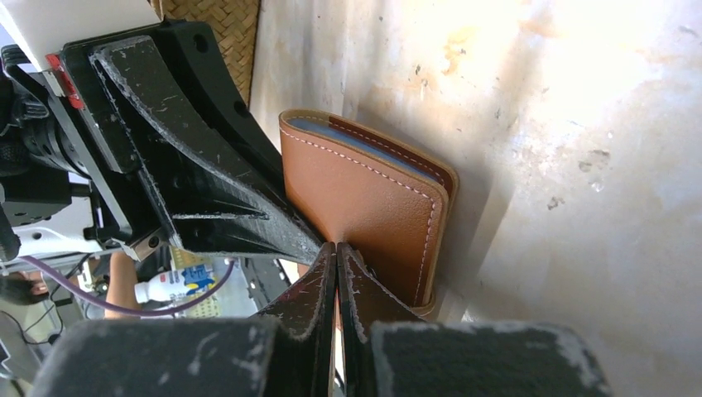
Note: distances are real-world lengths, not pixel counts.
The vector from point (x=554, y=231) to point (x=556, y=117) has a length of 3 centimetres.
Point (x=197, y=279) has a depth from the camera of 79 centimetres.
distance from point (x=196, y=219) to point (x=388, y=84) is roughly 12 centimetres
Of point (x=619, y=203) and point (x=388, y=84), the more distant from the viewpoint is point (x=388, y=84).
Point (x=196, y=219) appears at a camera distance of 18 centimetres.
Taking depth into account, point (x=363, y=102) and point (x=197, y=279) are 75 centimetres apart.
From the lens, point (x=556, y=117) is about 8 centimetres away.
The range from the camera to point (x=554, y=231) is 9 centimetres.
